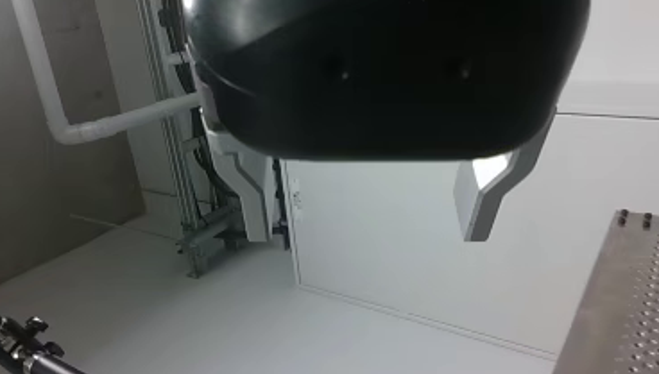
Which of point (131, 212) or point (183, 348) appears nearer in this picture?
point (183, 348)

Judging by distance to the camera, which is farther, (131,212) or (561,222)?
(131,212)

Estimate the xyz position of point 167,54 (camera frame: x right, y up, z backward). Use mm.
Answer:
(-567, 463, -1918)

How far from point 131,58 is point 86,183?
61.1cm

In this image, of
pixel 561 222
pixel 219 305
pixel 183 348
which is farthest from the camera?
pixel 219 305

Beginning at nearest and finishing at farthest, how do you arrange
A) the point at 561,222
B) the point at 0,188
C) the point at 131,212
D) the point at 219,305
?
the point at 561,222, the point at 219,305, the point at 0,188, the point at 131,212

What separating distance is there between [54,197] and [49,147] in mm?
222

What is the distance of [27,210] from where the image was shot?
2.31 meters

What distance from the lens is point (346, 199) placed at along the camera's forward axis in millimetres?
1660

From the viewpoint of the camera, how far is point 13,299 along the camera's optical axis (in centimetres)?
205.5

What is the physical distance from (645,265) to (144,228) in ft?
7.51

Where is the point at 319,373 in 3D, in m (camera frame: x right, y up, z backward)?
(-0.027, -0.518, -1.500)

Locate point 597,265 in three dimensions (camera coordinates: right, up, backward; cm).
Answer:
(32.7, -9.7, -66.8)

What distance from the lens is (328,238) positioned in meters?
1.76

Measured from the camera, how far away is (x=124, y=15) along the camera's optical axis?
2.40 m

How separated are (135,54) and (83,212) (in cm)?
76.3

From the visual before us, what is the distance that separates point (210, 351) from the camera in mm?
1641

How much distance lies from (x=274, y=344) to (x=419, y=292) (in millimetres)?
467

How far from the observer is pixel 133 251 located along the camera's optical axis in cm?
234.3

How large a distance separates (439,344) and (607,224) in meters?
0.58

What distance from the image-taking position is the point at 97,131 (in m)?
1.68

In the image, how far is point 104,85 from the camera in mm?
2564

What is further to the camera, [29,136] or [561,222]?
[29,136]
